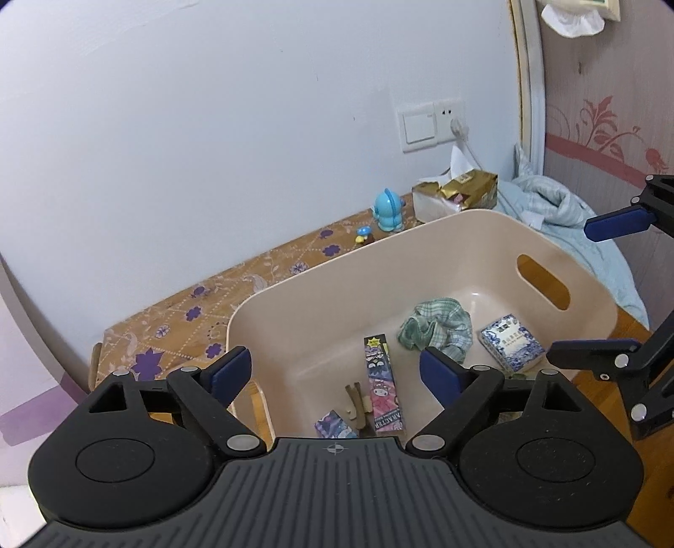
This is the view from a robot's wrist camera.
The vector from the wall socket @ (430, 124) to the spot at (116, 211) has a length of 59.5 cm.
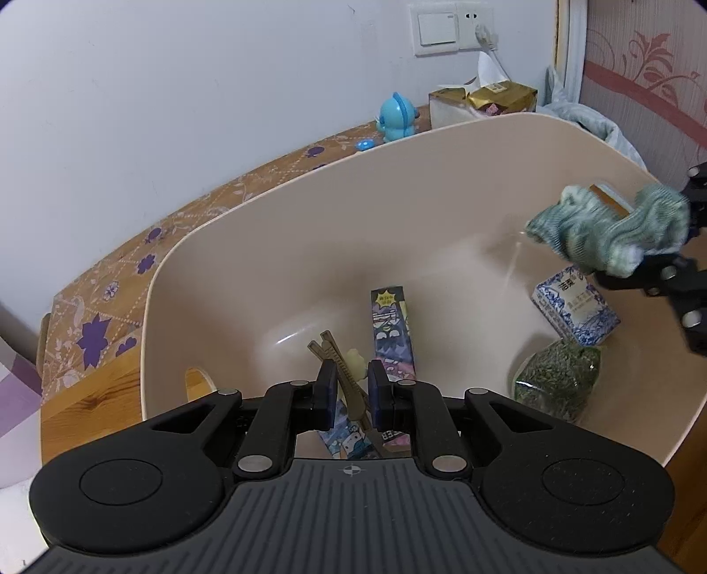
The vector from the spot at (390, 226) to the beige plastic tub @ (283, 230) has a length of 7.5 cm.
